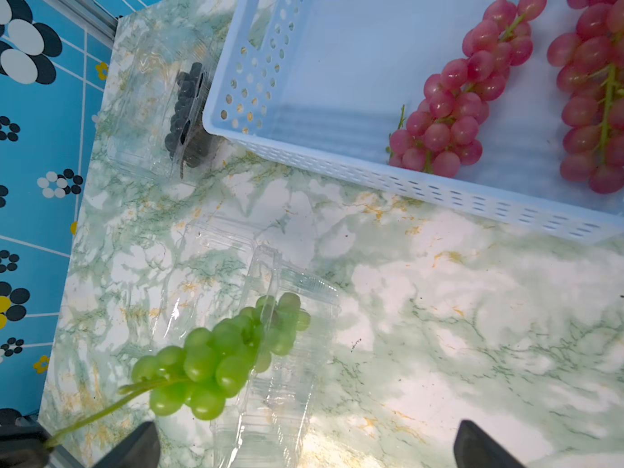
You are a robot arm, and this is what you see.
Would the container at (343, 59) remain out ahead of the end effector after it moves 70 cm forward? No.
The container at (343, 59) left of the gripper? No.
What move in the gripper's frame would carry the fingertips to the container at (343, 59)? Right by 4.4 cm; up by 12.7 cm; forward by 31.2 cm.
